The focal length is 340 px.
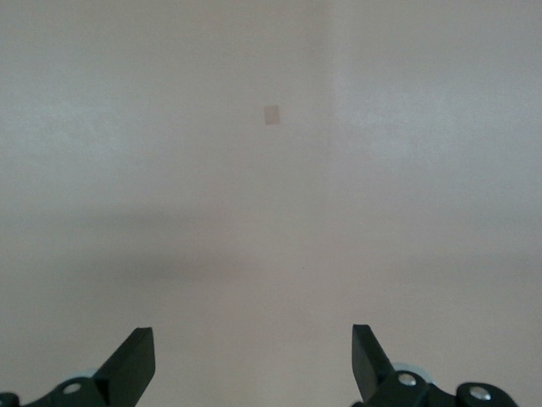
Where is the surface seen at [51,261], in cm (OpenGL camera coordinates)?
(-37.8, -9.9, -57.9)

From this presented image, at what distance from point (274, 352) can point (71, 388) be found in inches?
21.17

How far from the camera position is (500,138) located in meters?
0.55

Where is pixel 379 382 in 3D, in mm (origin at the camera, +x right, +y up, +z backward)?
(37, -61, -112)

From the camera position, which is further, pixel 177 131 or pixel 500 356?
pixel 500 356

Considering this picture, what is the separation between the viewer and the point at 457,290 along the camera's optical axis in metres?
0.58

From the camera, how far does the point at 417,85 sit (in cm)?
54.0

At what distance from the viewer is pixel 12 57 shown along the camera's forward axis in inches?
21.33

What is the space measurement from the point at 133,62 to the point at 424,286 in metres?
0.61

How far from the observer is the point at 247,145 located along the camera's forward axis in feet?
1.82

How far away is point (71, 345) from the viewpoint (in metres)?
0.60

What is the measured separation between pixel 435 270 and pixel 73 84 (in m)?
0.68

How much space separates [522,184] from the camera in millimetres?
555

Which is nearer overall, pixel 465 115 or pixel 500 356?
pixel 465 115

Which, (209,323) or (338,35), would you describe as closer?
(338,35)

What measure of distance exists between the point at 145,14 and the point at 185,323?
0.52 m

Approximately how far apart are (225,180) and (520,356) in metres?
0.61

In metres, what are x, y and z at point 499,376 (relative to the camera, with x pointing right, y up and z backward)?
(0.413, -0.313, -0.593)

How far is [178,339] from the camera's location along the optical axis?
0.59 meters

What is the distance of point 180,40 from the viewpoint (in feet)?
1.76

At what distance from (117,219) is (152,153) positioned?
128 mm
